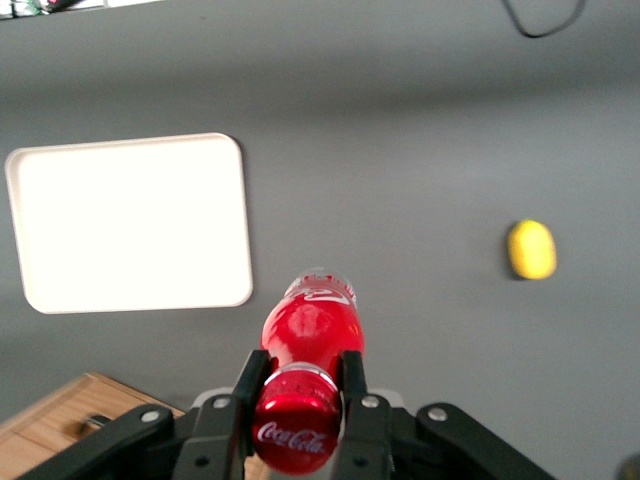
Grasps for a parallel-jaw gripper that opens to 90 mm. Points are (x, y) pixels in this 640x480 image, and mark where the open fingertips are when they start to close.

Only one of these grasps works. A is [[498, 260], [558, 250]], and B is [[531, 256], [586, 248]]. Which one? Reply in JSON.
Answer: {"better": "A", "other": "finger_hits_object"}

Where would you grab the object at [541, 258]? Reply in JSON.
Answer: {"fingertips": [[500, 257], [553, 237]]}

